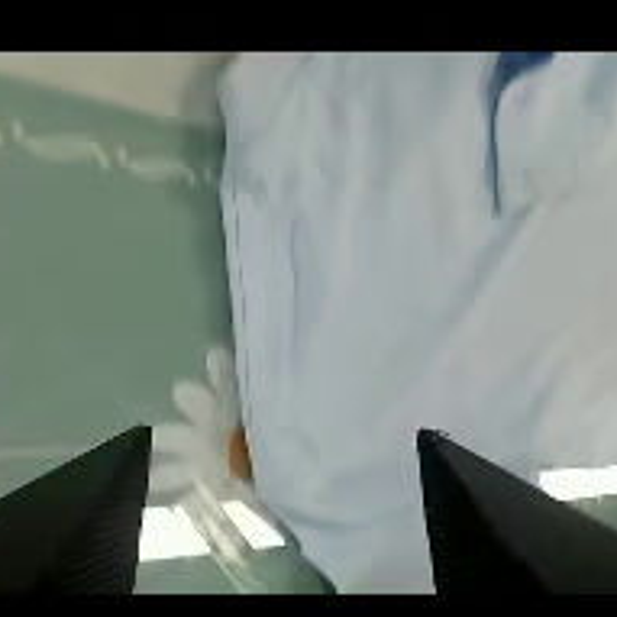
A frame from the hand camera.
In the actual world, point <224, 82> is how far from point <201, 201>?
4.4 cm
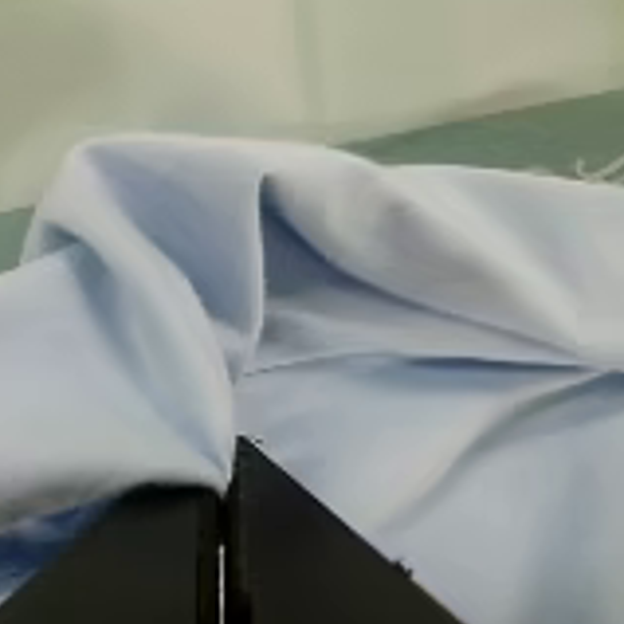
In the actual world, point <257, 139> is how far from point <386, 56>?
3.6 cm
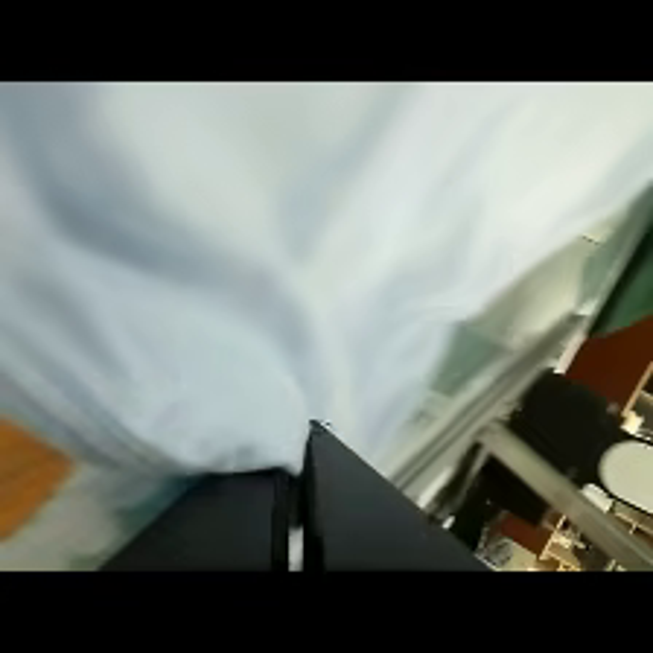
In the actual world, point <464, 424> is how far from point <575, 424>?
12.8 cm
